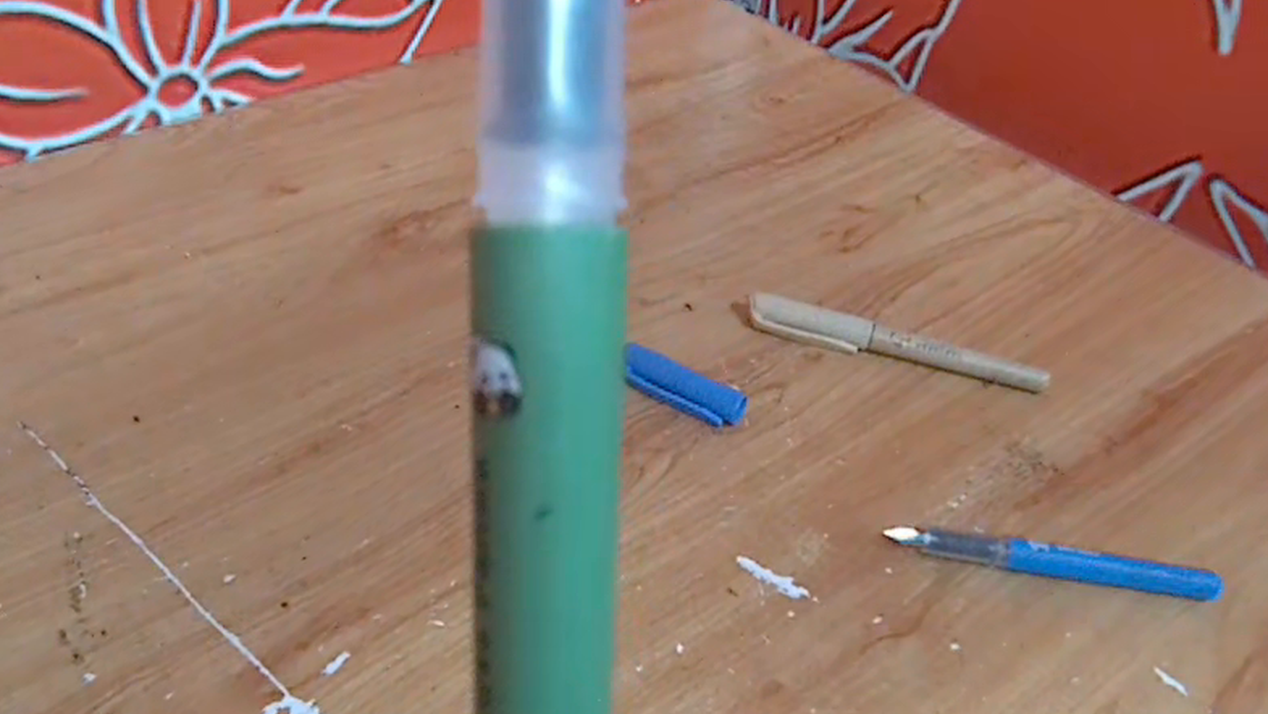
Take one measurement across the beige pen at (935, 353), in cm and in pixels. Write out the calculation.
Real size ≈ 13.6 cm
Opposite edges: (750, 310), (1049, 380)
Size in the image = √((1049 - 750)² + (380 - 310)²) = 307 px
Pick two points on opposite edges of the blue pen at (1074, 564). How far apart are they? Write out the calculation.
Real size ≈ 12.3 cm
Opposite edges: (885, 532), (1221, 590)
Size in the image = √((1221 - 885)² + (590 - 532)²) = 341 px
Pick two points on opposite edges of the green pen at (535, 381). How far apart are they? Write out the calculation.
Real size ≈ 1.1 cm
Opposite edges: (473, 381), (622, 382)
Size in the image = √((622 - 473)² + (382 - 381)²) = 149 px
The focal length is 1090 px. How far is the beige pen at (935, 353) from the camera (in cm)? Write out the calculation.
Distance from the camera = focal length × real size / size in the image = 1090 × 13.6 / 307 = 48.3 cm
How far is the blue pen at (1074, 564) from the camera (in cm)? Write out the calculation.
Distance from the camera = focal length × real size / size in the image = 1090 × 12.3 / 341 = 39.3 cm
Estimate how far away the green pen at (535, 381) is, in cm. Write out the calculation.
Distance from the camera = focal length × real size / size in the image = 1090 × 1.1 / 149 = 8.0 cm
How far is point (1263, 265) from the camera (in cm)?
66.3
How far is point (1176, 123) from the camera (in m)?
0.673
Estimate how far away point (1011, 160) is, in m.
0.658
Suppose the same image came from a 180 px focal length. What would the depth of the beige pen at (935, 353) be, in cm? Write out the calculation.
Distance from the camera = focal length × real size / size in the image = 180 × 13.6 / 307 = 8.0 cm
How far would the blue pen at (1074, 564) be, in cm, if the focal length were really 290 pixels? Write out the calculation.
Distance from the camera = focal length × real size / size in the image = 290 × 12.3 / 341 = 10.5 cm
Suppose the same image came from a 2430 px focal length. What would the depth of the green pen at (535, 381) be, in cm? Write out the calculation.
Distance from the camera = focal length × real size / size in the image = 2430 × 1.1 / 149 = 17.9 cm
